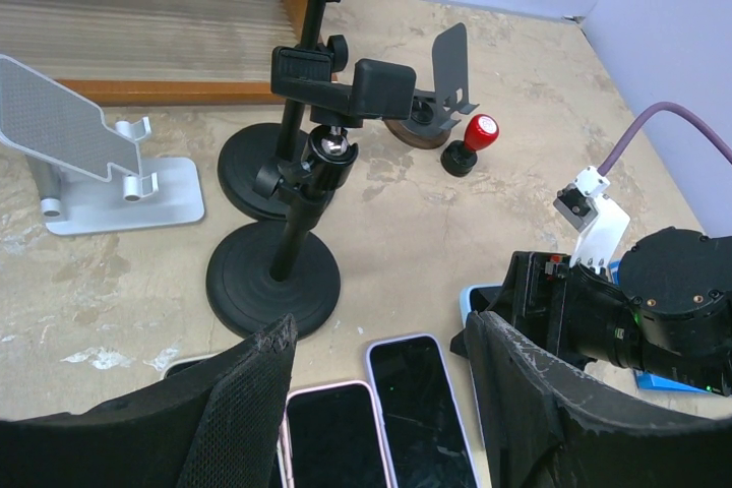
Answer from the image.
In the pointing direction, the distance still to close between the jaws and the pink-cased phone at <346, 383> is eighty-one millimetres.
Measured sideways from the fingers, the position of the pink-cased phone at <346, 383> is forty-nine millimetres left.
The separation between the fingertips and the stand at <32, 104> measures two hundred seventy millimetres.
